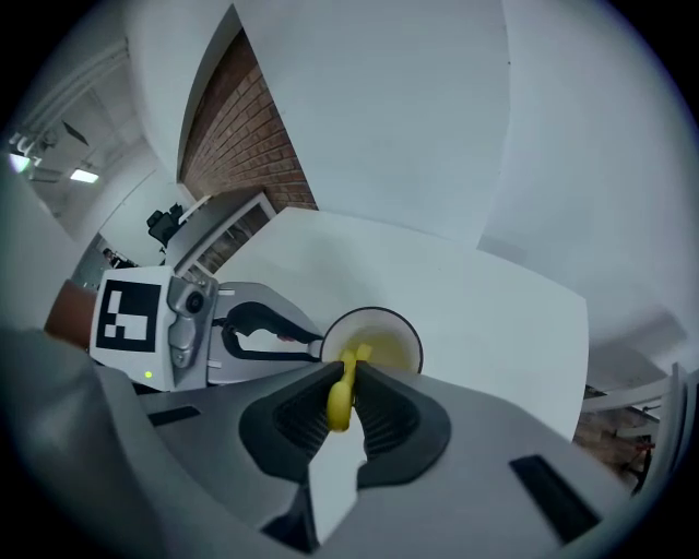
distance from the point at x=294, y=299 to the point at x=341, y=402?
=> 225 millimetres.
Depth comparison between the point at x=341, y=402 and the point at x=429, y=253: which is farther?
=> The point at x=429, y=253.
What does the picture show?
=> A gripper holds a small yellow object near a round white container on a white table, with a second gripper bearing a black-and-white marker beside it.
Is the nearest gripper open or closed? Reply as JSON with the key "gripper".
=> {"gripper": "closed"}
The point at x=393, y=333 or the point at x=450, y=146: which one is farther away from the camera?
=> The point at x=450, y=146.
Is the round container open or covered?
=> Open at the top
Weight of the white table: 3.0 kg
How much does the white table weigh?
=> The white table weighs 3.0 kg.
